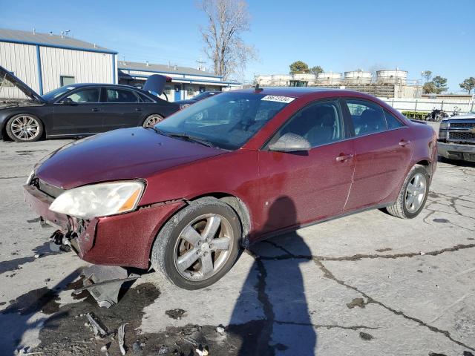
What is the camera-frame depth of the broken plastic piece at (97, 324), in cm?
245.5
